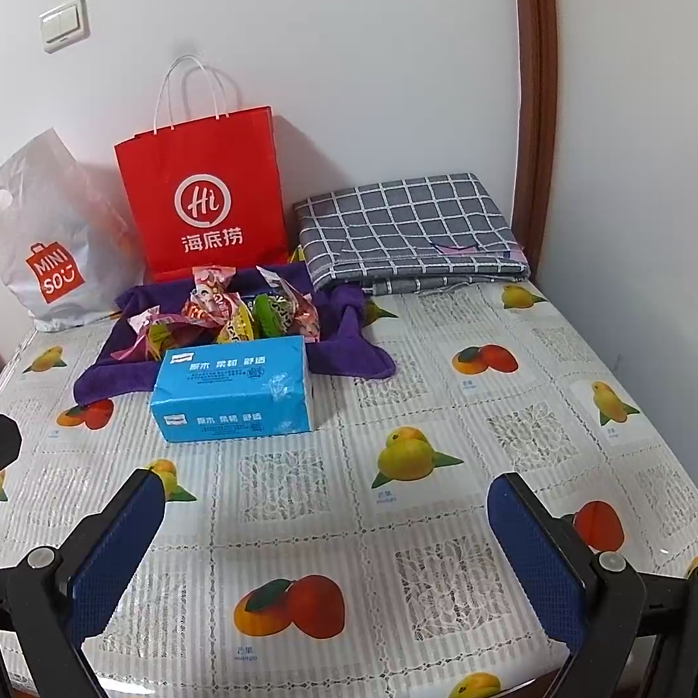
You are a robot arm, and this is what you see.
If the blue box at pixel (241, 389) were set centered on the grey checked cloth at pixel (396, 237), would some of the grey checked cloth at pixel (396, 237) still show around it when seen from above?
yes
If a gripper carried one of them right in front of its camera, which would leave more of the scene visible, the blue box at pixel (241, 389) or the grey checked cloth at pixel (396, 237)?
the blue box
